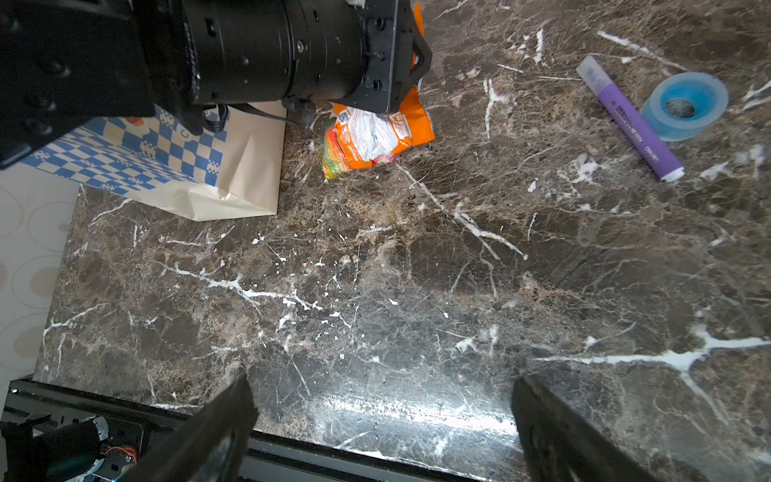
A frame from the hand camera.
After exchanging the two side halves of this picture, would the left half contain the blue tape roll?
yes

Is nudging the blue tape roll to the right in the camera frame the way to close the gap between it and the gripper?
no

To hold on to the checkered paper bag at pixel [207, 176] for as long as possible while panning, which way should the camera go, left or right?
left

